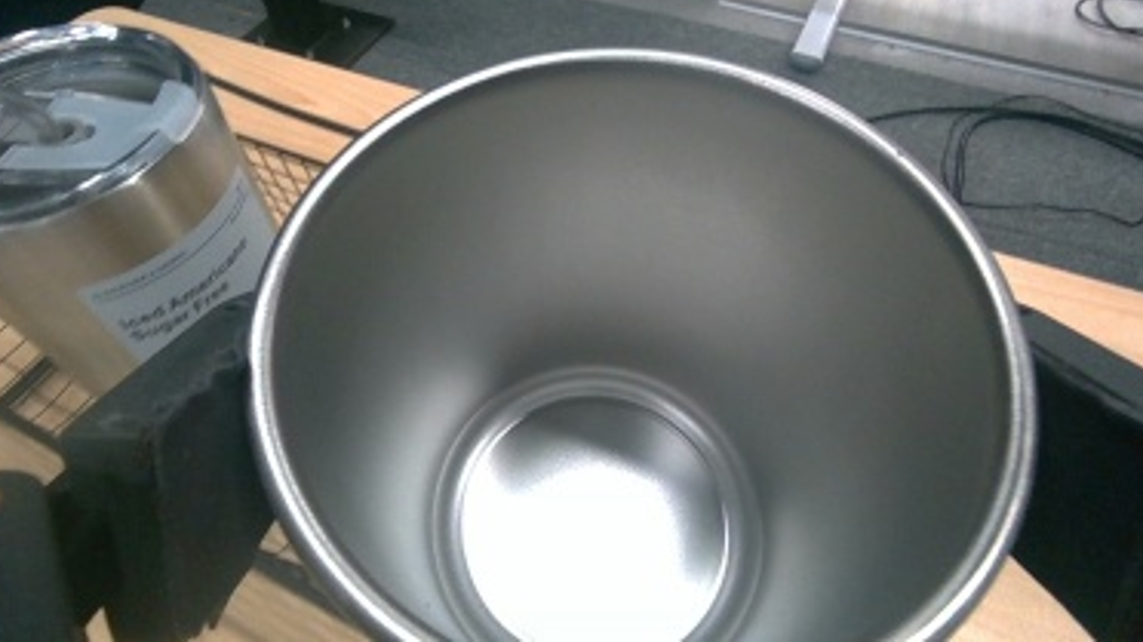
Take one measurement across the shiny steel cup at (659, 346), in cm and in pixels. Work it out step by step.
Physical size ~ 7.9 cm
Endpoints: (253, 343), (1024, 349)
Apparent size = sqrt((1024 - 253)**2 + (349 - 343)**2) = 771 px
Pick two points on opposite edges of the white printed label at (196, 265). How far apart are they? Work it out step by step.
Physical size ~ 5.7 cm
Endpoints: (114, 329), (265, 214)
Apparent size = sqrt((265 - 114)**2 + (329 - 214)**2) = 190 px
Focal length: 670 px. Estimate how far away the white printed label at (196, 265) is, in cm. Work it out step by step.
Depth = focal length * physical size / apparent size = 670 * 5.7 / 190 = 20.1 cm
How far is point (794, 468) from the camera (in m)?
0.10
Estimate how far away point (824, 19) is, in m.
1.50
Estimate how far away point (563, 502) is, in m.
0.11
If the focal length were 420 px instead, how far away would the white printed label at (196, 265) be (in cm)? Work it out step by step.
Depth = focal length * physical size / apparent size = 420 * 5.7 / 190 = 12.6 cm
